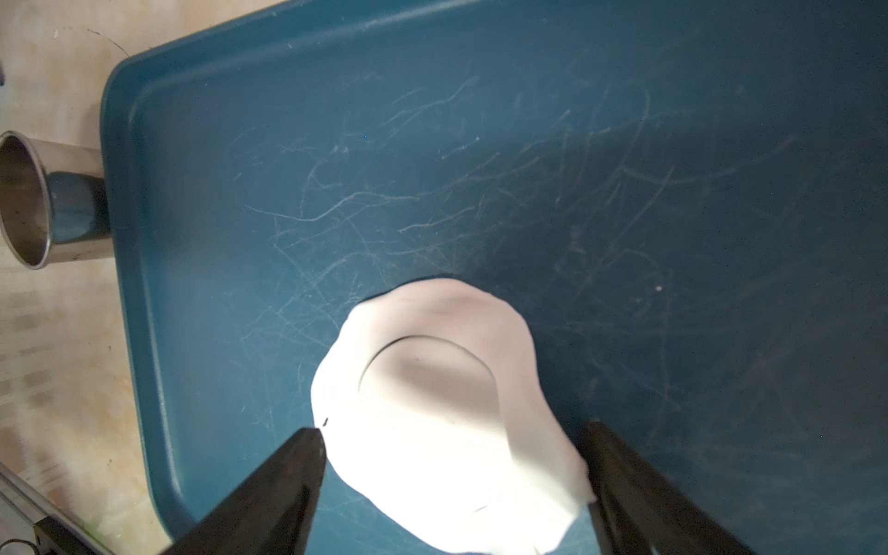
> The blue tray seen at x=630, y=163: how far in front of the fingers, along the direction the hand points? Use cm.
2.8 cm.
> Is the blue tray seen at x=630, y=163 leftward or rightward of the gripper?
Right.
> My camera shows the blue tray seen at x=630, y=163; should I move up or down in this frame to point straight at it?
Up.
